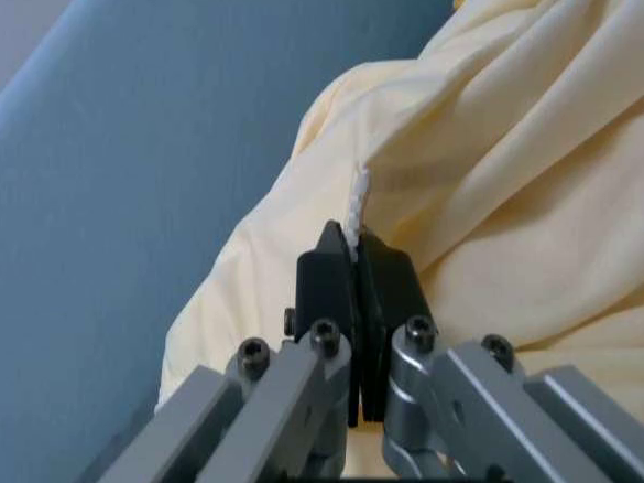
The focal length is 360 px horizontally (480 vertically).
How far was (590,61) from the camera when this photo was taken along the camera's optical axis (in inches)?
5.33

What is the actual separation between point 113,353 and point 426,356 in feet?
1.719

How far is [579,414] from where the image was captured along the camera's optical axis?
0.233 feet

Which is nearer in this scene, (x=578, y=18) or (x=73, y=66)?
(x=578, y=18)

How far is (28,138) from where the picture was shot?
17.10 inches

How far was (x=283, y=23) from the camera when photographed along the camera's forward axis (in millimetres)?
497

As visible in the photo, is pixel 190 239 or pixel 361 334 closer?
pixel 361 334

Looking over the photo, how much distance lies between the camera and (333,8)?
20.18 inches

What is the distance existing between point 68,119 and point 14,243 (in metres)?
0.139

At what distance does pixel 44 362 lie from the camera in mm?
471

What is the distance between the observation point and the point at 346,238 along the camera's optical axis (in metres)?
0.134

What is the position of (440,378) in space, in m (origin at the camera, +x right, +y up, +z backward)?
(0.029, -0.025, -0.086)

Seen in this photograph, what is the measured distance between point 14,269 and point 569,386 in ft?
1.923

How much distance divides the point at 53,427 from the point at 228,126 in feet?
1.320

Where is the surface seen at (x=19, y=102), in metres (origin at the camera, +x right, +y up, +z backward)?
(-0.378, 0.131, -0.432)

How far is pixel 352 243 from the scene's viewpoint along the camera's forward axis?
132 millimetres

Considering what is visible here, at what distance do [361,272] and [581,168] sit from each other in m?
0.096

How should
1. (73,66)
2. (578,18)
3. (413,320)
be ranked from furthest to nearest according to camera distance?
1. (73,66)
2. (578,18)
3. (413,320)

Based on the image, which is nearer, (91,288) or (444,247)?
(444,247)

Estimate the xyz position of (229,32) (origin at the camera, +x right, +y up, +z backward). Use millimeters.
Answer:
(-126, 212, -480)

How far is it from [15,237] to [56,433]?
0.700 ft

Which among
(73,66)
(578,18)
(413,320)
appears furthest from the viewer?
(73,66)

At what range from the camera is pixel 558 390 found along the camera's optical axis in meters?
0.075
